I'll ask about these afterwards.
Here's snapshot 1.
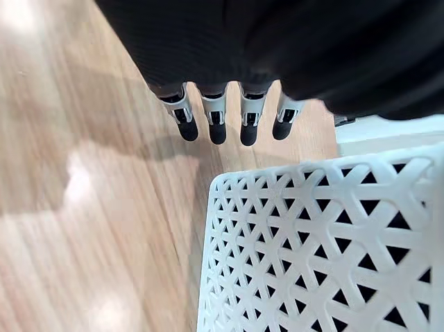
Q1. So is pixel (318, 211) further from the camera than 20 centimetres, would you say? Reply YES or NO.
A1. NO.

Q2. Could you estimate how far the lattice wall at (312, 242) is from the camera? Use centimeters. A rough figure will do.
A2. 10

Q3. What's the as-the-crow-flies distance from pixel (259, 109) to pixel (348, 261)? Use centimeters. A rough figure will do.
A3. 10

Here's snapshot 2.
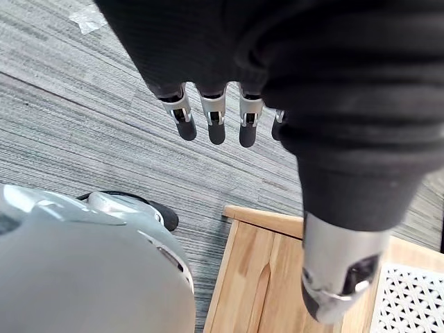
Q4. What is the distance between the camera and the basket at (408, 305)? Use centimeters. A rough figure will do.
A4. 22

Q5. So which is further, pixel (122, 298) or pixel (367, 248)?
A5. pixel (122, 298)

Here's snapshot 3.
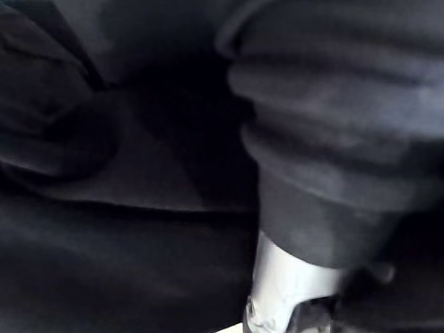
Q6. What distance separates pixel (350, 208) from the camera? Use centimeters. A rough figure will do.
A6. 5

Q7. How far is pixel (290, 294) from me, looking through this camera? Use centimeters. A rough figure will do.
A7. 7

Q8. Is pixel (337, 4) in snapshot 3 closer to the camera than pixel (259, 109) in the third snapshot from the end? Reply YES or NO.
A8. YES.

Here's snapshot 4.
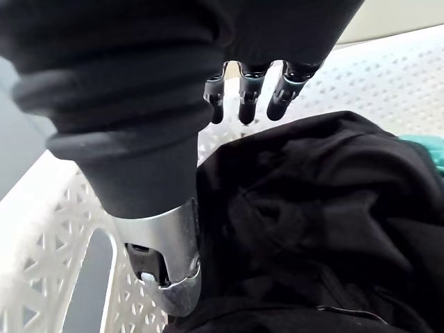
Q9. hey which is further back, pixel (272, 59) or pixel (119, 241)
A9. pixel (119, 241)

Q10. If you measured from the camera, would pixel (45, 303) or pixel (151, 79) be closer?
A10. pixel (151, 79)

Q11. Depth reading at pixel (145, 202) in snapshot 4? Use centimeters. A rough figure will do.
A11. 6

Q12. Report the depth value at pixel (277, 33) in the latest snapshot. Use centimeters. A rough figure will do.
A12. 6

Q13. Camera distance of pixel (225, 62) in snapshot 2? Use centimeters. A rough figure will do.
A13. 7

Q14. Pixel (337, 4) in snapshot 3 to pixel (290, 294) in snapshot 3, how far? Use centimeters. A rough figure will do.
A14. 6

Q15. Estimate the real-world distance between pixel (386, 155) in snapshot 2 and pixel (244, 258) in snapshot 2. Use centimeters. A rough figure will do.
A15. 43

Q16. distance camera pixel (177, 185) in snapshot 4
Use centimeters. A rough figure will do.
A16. 6

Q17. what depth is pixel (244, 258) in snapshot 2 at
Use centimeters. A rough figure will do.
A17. 44

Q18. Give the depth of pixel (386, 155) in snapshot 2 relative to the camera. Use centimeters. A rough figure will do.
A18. 4

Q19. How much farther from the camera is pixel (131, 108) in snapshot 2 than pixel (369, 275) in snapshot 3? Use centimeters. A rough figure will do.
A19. 45

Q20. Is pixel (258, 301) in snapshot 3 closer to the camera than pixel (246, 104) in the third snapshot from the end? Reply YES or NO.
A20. YES.

